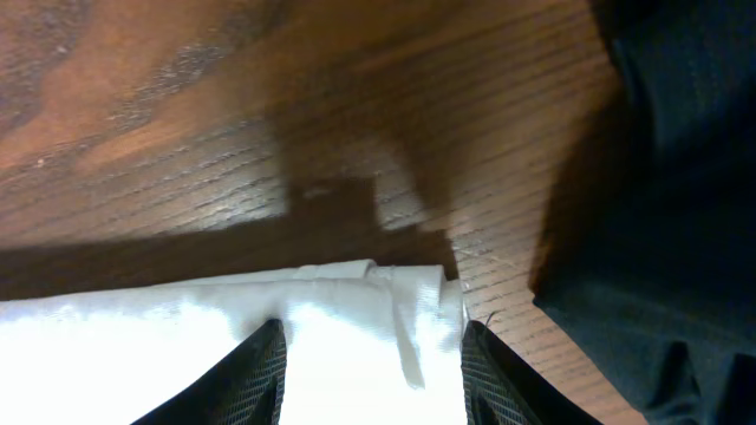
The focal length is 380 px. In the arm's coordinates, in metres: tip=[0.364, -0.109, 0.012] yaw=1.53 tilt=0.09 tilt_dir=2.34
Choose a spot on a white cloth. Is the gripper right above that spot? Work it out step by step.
White cloth: pixel (106, 350)
Where the gripper would land: (370, 311)
Gap right in the image ≈ -0.081 m
Gap up in the image ≈ -0.015 m
Image right, in the arm's axes = (cos(yaw), sin(yaw)) = (cos(1.53), sin(1.53)) = (0.041, 0.999)
Image up, in the arm's axes = (-sin(yaw), cos(yaw)) = (-0.999, 0.041)
Move = gap right × image right + gap up × image up = -0.081 × (0.041, 0.999) + (-0.015) × (-0.999, 0.041) = (0.012, -0.082) m
New position = tip + move = (0.364, -0.109) + (0.012, -0.082) = (0.376, -0.191) m
Distance to move = √(0.012² + (-0.082)²) = 0.083 m
Lined up (within 0.02 m)? 0.083 ≥ 0.02, so no
